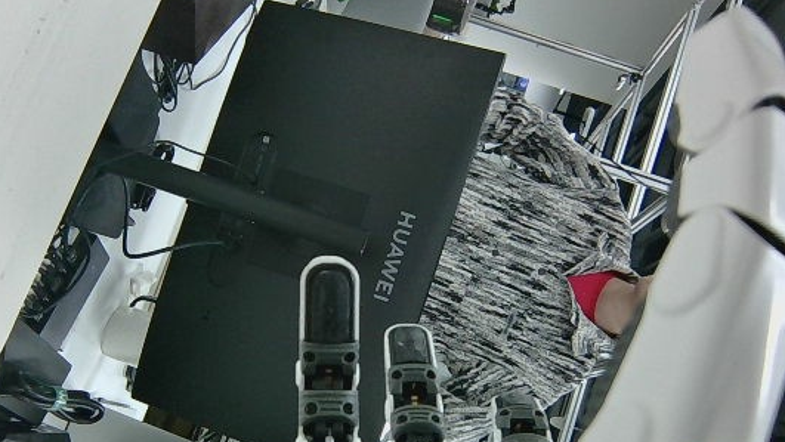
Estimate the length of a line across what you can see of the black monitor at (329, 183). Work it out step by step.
Physical span: about 51.7 cm
Edges: (244, 440), (382, 27)
Span in pixels = sqrt((382 - 244)^2 + (440 - 27)^2) = 435 px
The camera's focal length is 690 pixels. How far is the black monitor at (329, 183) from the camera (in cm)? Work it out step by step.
Distance = focal length * physical span / span in pixels = 690 * 51.7 / 435 = 82.0 cm
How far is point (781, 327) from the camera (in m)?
0.09
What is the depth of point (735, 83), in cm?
10.4
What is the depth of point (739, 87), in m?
0.10
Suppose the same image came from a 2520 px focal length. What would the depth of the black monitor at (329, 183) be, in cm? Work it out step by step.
Distance = focal length * physical span / span in pixels = 2520 * 51.7 / 435 = 299.5 cm
